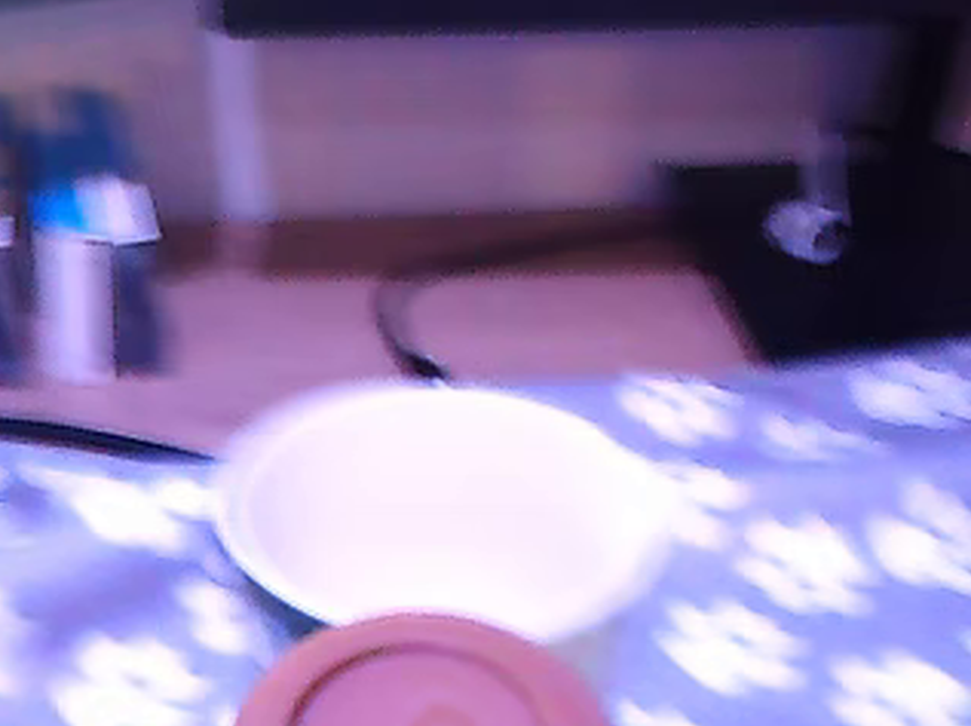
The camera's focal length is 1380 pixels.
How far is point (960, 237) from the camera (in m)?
0.53
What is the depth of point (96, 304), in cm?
44.7
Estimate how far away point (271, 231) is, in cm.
56.6
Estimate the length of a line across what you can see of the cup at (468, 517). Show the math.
Physical span ~ 8.7 cm
Opposite edges: (218, 466), (665, 558)
Span in the image = sqrt((665 - 218)**2 + (558 - 466)**2) = 456 px
